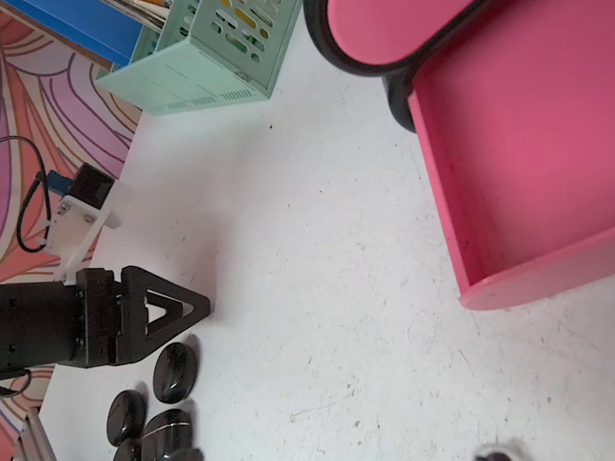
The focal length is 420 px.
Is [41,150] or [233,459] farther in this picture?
[41,150]

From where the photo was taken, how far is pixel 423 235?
241 mm

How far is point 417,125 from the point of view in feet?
0.67

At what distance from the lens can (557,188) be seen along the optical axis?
0.598ft

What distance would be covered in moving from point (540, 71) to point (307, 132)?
0.20 metres

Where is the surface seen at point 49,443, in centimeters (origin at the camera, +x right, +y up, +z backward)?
(-33.7, -26.5, -58.3)

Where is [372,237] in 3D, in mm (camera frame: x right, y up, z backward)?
(43, -5, -271)

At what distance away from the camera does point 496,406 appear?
183mm

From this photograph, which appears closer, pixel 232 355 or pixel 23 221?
pixel 232 355

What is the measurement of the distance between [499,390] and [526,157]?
10.6cm

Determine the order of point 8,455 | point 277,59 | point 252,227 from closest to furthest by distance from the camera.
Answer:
point 252,227 → point 277,59 → point 8,455

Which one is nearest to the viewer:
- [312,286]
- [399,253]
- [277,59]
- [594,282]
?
[594,282]

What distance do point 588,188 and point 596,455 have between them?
103mm

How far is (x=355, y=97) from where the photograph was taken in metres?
0.33

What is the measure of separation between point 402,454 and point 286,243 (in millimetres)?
172

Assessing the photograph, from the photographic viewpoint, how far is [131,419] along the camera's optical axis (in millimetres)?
407

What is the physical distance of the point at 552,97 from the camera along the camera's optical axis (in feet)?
0.63

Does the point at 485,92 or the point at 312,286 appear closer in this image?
the point at 485,92

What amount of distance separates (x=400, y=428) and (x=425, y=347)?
1.66 inches

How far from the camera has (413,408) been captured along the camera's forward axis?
0.700ft

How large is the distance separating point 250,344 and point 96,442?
0.28 metres

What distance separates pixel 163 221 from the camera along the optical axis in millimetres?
522

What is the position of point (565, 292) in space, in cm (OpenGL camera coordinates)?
(11.5, -2.6, -17.4)
